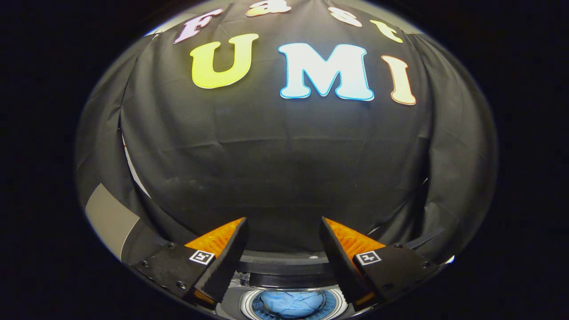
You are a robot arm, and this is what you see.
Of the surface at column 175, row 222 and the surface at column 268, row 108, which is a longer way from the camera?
the surface at column 175, row 222
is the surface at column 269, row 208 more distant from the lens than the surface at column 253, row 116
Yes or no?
yes
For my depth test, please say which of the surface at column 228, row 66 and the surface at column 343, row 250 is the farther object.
the surface at column 228, row 66
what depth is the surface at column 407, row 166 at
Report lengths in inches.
21.3in
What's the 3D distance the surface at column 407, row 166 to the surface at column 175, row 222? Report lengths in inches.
54.3in
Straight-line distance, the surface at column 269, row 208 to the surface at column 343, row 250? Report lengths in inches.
25.0in
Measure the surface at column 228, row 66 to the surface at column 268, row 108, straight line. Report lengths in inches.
11.2in
